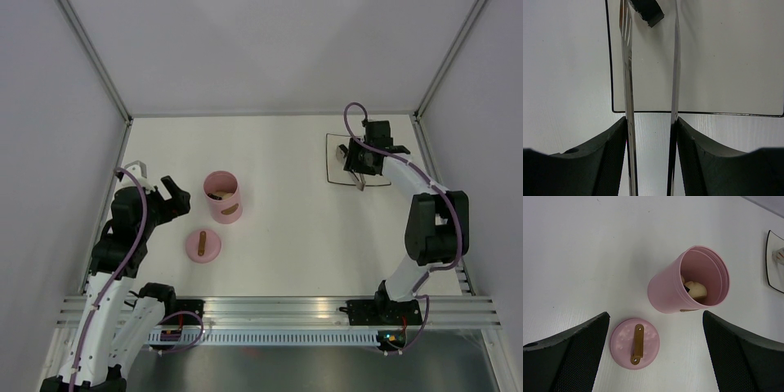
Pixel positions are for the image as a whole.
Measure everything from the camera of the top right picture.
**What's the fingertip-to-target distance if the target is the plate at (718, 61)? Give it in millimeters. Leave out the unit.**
119

